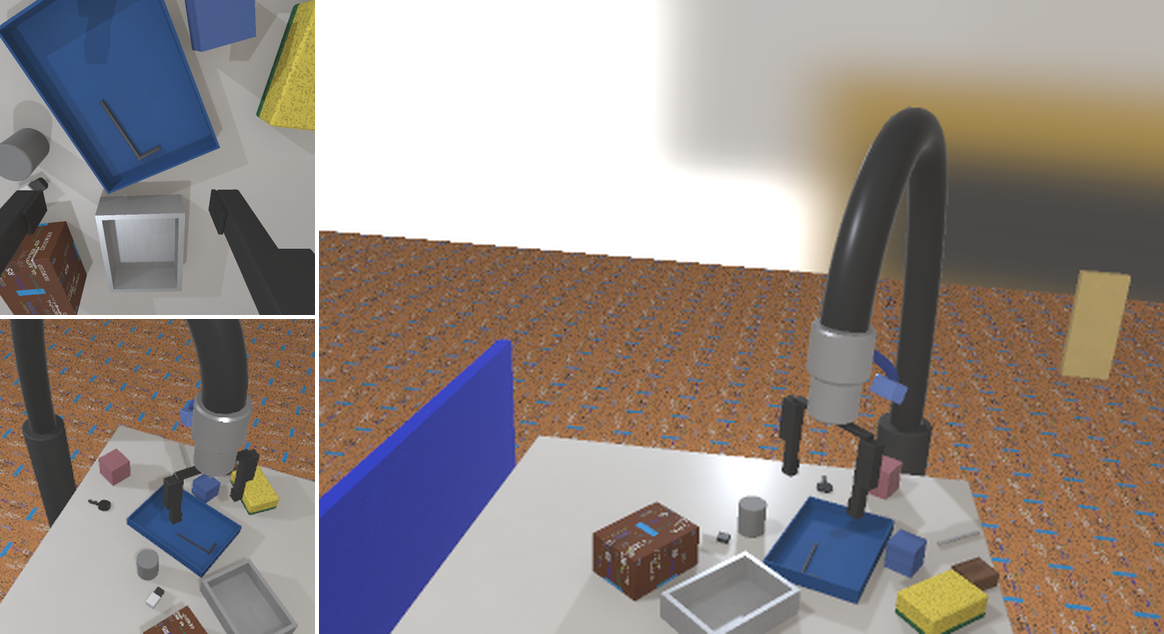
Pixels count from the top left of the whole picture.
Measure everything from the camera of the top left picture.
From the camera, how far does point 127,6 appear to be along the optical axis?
0.579 ft

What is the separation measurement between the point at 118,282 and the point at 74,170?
0.163 meters

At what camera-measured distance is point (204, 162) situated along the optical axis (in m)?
0.247

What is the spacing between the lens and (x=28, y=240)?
251 mm

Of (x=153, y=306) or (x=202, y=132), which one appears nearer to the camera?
(x=202, y=132)

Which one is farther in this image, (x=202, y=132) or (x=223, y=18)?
(x=202, y=132)

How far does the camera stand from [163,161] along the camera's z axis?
0.239 metres

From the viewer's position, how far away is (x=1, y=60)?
0.191m

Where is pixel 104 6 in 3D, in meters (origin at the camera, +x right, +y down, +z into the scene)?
(-0.042, -0.117, 0.176)

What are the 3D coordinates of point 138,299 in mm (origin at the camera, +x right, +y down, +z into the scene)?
(-30, 218, 351)

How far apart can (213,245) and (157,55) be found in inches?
9.43

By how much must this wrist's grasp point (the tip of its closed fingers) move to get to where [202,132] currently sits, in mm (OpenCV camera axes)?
(62, -49, 95)

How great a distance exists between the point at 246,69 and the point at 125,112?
11.3 cm

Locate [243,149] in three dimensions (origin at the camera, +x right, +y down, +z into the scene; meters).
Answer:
(0.088, -0.008, 0.242)

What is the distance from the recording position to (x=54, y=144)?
22.9 centimetres

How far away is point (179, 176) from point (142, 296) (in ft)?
0.724

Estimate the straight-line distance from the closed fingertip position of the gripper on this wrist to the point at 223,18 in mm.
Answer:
134

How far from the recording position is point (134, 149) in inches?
8.98

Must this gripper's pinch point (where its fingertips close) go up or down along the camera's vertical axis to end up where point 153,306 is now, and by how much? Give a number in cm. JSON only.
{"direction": "down", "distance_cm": 21.1}

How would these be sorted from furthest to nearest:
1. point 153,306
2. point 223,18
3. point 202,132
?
point 153,306 → point 202,132 → point 223,18

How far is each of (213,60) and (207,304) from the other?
0.352 meters

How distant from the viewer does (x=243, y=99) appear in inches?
8.57

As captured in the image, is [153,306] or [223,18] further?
[153,306]

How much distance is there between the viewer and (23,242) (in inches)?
9.82

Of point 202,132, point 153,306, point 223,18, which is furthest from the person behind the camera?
point 153,306

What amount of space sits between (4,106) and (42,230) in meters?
0.147
